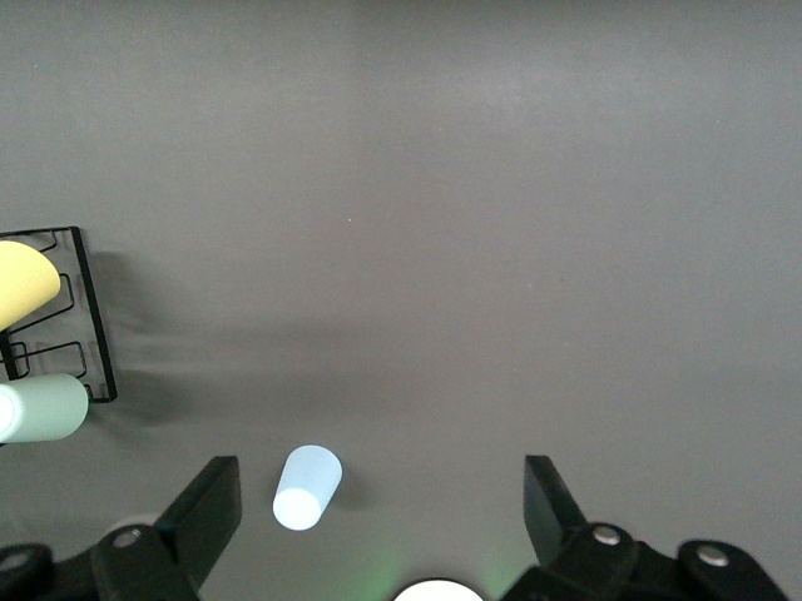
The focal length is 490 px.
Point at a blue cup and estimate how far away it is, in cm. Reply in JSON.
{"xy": [306, 487], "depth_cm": 56.4}
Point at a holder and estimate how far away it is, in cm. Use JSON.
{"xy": [95, 329], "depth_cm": 60.9}
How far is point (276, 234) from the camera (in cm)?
56.9
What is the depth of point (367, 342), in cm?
59.7
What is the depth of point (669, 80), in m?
0.506
